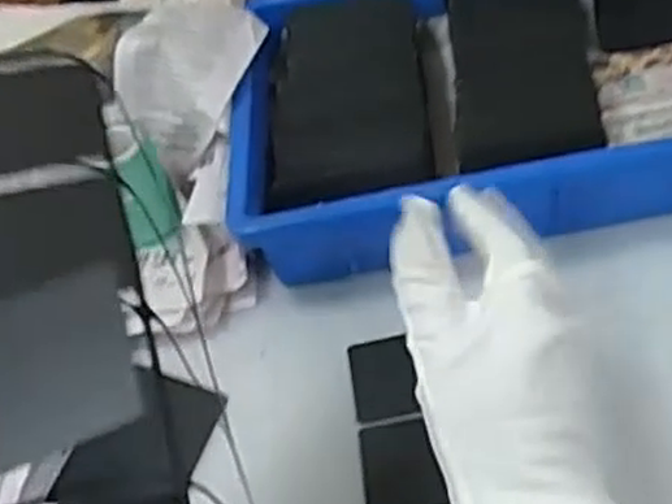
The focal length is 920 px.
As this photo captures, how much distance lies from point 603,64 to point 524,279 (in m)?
0.330

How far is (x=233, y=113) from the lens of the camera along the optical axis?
577 millimetres

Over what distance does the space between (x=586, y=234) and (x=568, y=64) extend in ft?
0.385

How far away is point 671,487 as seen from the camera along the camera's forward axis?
1.332ft

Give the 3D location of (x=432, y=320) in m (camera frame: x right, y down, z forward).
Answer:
(0.036, 0.025, 0.336)

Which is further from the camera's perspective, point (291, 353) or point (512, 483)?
point (291, 353)

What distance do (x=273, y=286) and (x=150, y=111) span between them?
13.9cm

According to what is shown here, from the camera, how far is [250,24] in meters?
0.622

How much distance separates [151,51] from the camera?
0.591 m

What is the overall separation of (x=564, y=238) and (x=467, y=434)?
8.86 inches

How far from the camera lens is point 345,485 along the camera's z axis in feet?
1.468

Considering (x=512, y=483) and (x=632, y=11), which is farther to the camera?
(x=632, y=11)

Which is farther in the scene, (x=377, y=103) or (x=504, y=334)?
(x=377, y=103)

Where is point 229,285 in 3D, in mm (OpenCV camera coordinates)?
(-61, 20, 554)

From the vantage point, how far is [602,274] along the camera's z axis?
499 mm

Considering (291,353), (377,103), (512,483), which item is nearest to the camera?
(512,483)

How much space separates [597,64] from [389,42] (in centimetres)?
14.5

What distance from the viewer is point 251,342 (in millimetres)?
520

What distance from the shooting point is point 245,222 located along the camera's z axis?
518 mm

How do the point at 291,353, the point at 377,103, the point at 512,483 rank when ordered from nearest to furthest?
the point at 512,483 < the point at 291,353 < the point at 377,103

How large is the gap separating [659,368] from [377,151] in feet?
0.698

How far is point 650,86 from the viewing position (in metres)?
0.600

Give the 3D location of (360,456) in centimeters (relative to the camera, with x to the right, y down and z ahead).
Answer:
(1.3, 10.3, 45.9)
